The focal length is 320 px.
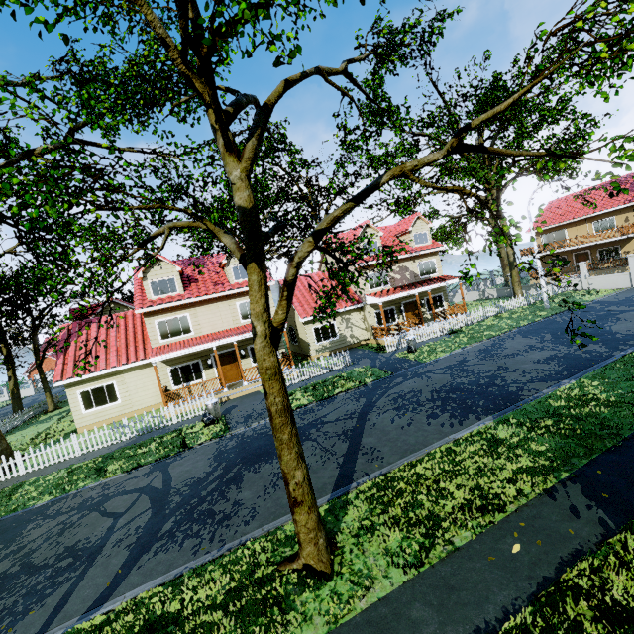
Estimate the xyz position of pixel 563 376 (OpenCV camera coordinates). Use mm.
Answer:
(8894, 2165, 11453)

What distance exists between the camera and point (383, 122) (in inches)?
955

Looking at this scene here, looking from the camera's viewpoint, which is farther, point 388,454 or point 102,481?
point 102,481

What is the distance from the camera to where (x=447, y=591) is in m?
4.71

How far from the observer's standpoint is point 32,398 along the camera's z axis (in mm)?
45812

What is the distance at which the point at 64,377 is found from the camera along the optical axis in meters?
18.1

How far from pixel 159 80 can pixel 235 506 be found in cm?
1038

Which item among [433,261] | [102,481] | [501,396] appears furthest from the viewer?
[433,261]

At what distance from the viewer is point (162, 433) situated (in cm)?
1537

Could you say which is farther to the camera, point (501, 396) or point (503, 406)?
point (501, 396)

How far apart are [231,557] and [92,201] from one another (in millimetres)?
7210

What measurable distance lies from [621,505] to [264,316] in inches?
273

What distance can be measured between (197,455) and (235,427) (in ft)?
7.31

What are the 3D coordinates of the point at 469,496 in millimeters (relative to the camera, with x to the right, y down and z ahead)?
(3131, 3702, 6527)

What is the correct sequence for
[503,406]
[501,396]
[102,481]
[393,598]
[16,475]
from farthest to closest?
1. [16,475]
2. [102,481]
3. [501,396]
4. [503,406]
5. [393,598]

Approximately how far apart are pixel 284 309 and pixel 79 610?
714 cm

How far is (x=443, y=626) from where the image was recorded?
427cm

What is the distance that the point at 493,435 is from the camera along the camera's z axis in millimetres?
8672

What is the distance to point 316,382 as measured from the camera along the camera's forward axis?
18.0 meters

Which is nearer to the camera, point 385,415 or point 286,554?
point 286,554

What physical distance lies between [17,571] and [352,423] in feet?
32.0

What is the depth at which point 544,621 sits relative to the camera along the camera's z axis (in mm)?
4059

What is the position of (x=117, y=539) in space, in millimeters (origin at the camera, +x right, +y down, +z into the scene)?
(-5087, 5667, 8078)
